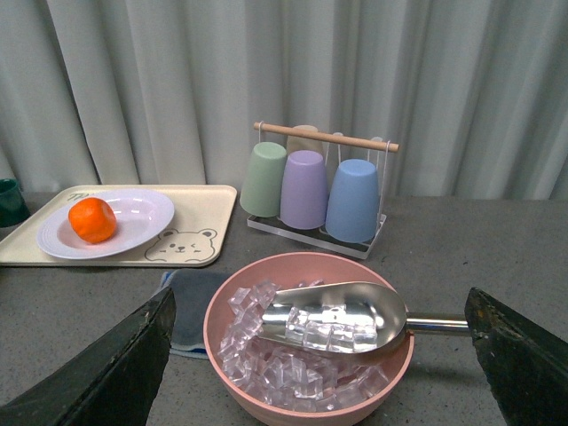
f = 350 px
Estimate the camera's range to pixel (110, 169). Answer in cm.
76.3 centimeters
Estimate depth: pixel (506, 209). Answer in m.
0.711 meters
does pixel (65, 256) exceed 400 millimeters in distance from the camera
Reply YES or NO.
YES
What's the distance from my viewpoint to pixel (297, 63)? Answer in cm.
65.6 centimeters
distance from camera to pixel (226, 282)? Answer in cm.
38.3 centimeters
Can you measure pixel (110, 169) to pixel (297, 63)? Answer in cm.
45.5 centimeters
